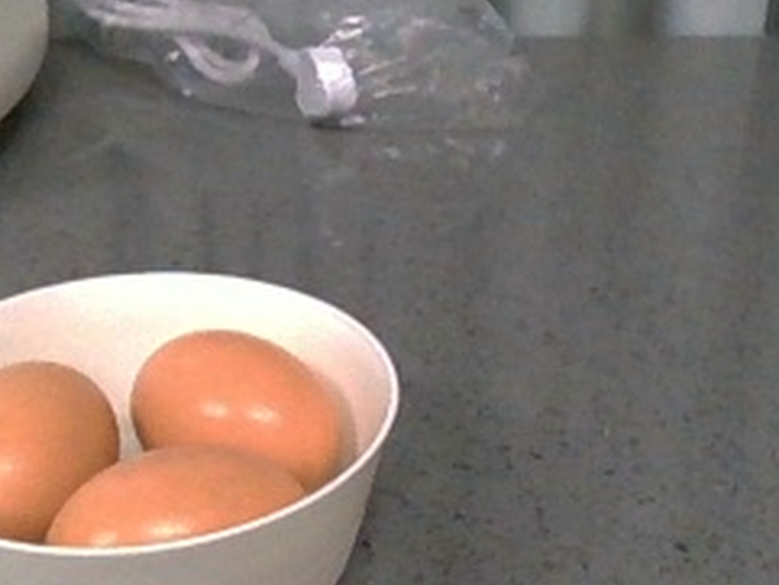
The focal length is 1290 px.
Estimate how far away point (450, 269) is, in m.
0.447
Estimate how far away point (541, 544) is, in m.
0.310
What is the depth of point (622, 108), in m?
0.590
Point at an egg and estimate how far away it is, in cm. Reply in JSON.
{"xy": [240, 392], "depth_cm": 29.7}
